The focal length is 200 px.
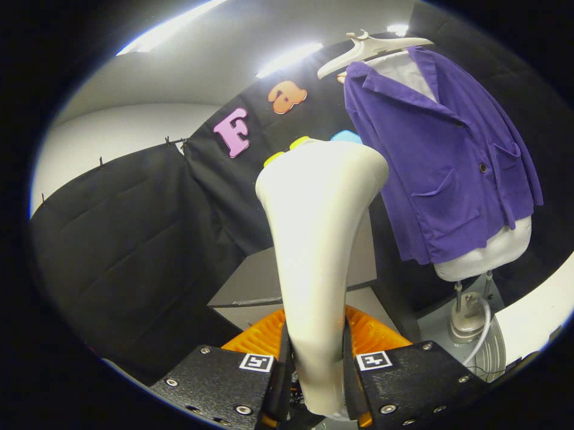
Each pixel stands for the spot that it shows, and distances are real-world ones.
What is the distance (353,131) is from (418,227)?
25.78 inches

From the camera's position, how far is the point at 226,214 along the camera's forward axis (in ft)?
4.089

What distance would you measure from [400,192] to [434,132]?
176 millimetres

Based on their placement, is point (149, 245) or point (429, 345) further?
point (149, 245)

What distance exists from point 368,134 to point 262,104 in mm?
809

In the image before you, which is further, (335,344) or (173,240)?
(173,240)

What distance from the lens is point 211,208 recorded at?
1234 millimetres

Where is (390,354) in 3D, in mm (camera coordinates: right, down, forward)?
(40, 67, 52)

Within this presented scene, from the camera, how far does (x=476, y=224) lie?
0.865 ft

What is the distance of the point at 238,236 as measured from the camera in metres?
1.266

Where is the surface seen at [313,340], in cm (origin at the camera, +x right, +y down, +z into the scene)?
(1.2, 7.9, 8.6)

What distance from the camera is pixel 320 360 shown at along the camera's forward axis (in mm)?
82

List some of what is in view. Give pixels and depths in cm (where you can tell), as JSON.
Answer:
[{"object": "white hose", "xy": [484, 335]}, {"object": "purple jacket", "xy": [445, 161], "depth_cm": 28.5}, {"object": "white torso form", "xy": [490, 251]}, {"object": "white hanger", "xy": [368, 48]}, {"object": "grey box", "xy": [251, 286]}]

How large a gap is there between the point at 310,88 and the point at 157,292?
140.3 cm

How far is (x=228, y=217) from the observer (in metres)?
1.250

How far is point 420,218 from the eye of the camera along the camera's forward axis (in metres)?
0.357

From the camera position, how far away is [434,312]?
73.7cm
